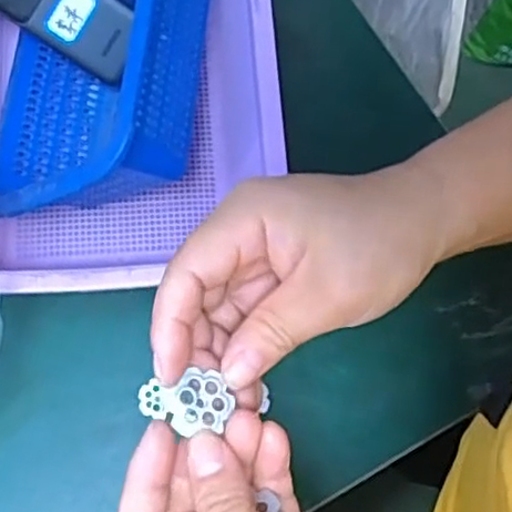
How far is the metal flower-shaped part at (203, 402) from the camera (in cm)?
26.1
